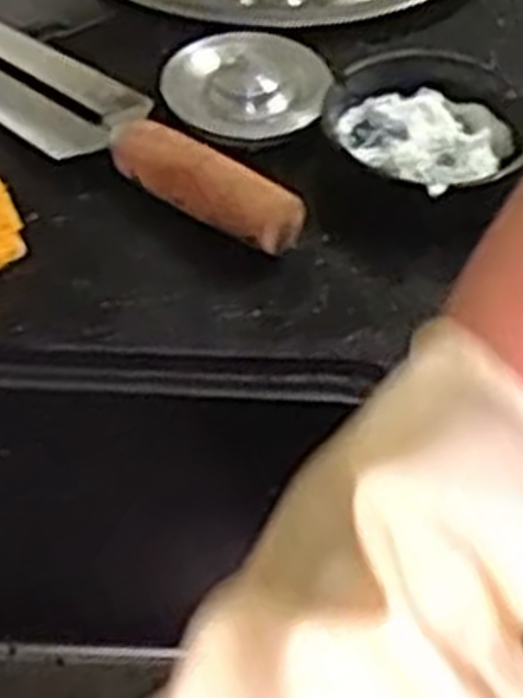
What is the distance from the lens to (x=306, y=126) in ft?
2.02

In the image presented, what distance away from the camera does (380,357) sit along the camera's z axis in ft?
1.76

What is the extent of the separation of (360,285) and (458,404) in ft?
0.82

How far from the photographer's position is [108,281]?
0.56m

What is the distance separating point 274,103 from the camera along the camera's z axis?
0.63 meters

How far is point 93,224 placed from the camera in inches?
22.90

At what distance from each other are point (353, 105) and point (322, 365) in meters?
0.16

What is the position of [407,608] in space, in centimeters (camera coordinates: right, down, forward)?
(3.4, 6.0, 29.7)

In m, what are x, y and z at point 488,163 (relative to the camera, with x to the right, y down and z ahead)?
(0.111, -0.091, 0.614)

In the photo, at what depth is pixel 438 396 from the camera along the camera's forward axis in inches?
12.74

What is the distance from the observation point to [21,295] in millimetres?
554

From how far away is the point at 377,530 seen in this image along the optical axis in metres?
0.30

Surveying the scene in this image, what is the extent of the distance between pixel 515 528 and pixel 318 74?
0.38 meters

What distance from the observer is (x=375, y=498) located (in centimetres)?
30.4

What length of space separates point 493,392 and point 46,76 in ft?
1.28

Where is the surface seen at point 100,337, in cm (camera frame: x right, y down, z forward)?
(-6.8, -0.5, 53.7)

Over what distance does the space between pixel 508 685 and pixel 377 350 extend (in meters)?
0.23
